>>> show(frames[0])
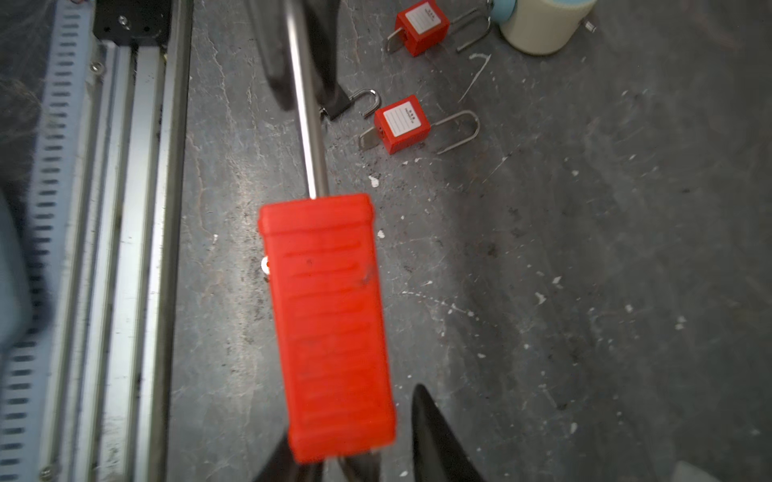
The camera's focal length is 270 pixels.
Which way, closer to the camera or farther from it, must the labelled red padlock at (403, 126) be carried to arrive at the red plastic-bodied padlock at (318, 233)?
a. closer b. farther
a
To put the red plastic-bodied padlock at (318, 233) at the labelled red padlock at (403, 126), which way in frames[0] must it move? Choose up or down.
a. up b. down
a
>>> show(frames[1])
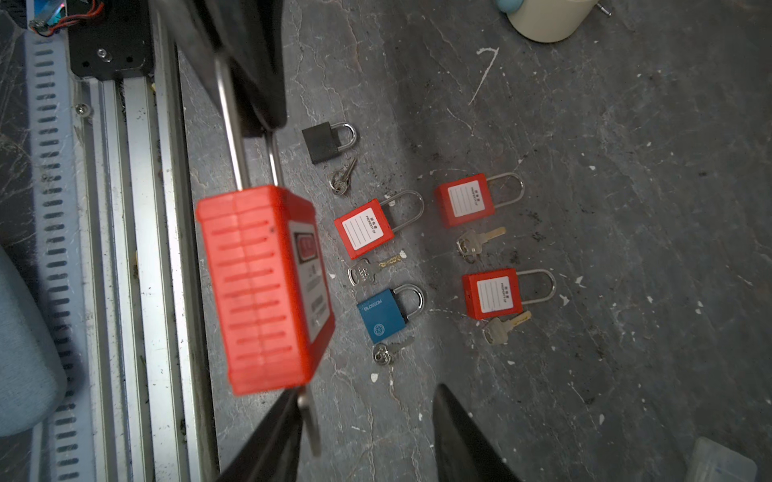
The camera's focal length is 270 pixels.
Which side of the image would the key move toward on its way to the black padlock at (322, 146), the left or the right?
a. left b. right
a
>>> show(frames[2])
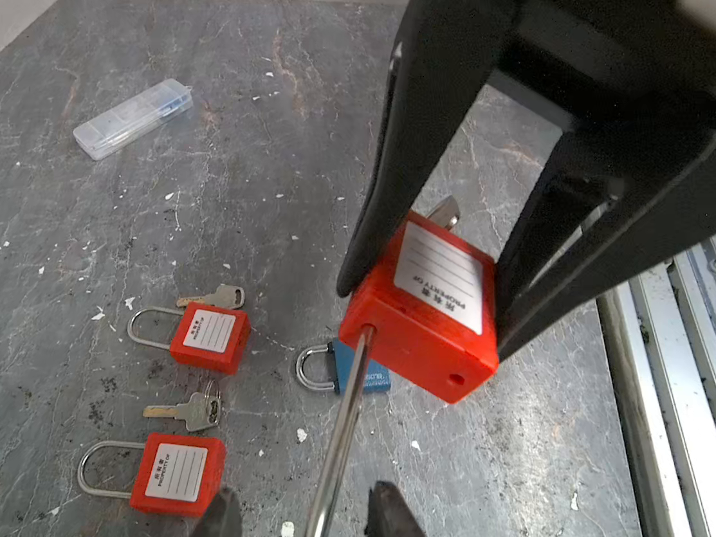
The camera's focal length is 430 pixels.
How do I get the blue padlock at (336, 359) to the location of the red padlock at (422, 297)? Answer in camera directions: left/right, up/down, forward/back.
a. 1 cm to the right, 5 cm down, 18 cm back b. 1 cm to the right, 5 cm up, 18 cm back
b
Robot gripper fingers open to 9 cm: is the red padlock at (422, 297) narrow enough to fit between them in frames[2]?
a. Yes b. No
a
